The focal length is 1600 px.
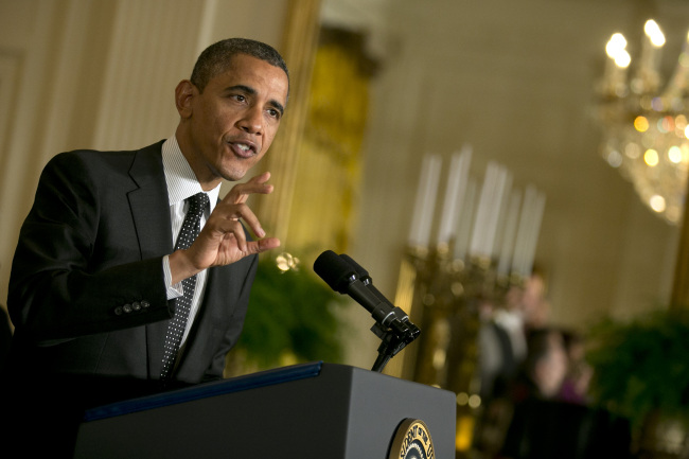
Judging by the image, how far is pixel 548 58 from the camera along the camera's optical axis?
13508 millimetres

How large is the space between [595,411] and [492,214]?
2.91 metres

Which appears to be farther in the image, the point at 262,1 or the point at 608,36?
the point at 608,36

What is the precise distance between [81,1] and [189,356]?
388 centimetres

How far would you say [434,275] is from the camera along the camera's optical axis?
9008mm

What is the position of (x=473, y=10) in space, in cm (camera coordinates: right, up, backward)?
(110, 188, -1370)

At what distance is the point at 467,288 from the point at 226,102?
640 cm

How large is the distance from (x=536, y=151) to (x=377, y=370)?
438 inches

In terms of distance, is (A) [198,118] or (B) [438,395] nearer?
(B) [438,395]

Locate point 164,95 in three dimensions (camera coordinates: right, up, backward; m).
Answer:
(-0.70, 0.52, -6.21)

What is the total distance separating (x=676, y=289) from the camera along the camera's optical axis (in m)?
8.10

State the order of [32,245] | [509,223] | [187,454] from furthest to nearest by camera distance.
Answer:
[509,223]
[32,245]
[187,454]

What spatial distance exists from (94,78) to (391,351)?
416 centimetres

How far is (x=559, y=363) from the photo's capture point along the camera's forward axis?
10406mm

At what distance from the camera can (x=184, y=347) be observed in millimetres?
3072

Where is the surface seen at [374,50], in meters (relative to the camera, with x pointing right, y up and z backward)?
(0.24, 1.44, -12.85)

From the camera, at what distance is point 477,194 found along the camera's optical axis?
44.5 ft

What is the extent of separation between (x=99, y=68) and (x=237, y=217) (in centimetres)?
425

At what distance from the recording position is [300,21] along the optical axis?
8.53 meters

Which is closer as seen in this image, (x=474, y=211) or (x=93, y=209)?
(x=93, y=209)

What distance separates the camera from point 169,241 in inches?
117

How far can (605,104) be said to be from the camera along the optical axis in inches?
383

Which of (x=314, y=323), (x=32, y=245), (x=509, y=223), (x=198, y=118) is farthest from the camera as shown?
(x=509, y=223)
